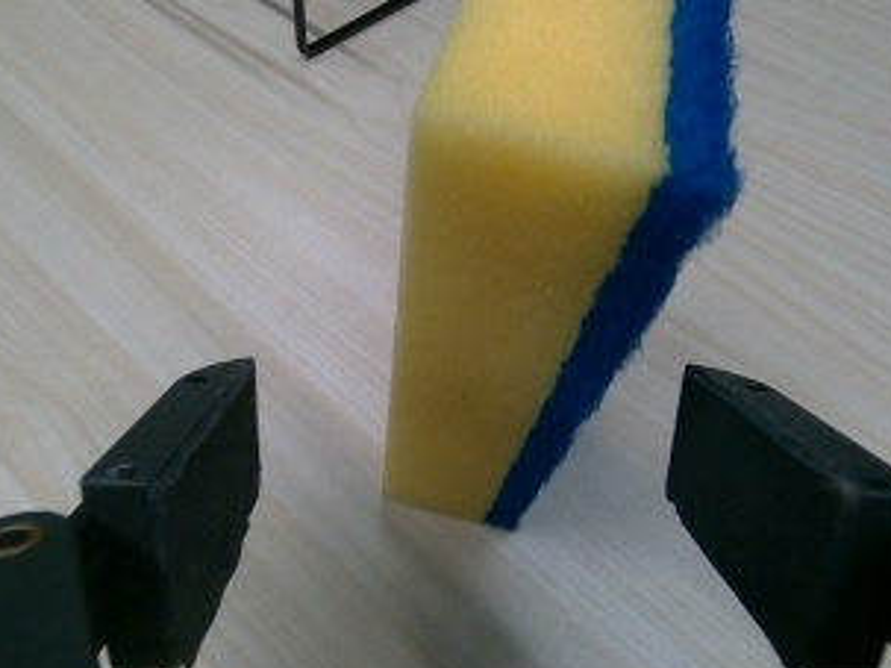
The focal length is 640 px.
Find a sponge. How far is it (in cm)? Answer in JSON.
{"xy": [574, 180], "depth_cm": 6.7}
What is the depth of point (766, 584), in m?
0.079
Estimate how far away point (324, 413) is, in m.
0.169
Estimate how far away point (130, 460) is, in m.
0.070
